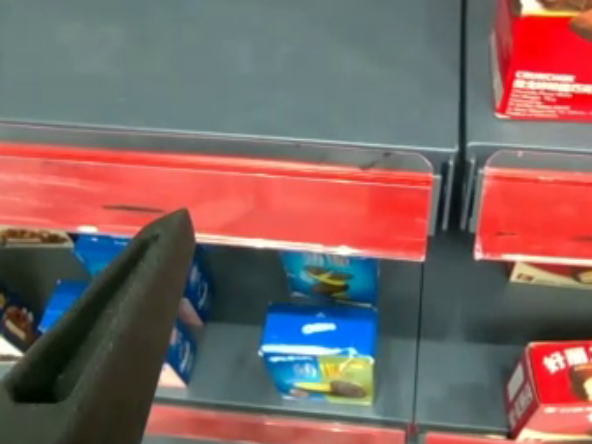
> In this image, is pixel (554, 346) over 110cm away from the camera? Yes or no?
no
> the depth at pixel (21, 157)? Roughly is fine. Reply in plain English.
Pixel (21, 157) sits about 26cm away.
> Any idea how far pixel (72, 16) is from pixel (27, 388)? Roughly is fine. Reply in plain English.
Roughly 26cm in a straight line.
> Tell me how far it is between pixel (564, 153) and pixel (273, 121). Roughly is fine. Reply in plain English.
Around 12cm.
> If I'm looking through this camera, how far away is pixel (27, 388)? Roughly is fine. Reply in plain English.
Its depth is about 9cm.
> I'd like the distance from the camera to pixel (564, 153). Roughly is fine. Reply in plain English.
Depth: 21cm.
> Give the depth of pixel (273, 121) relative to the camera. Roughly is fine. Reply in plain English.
25cm from the camera.
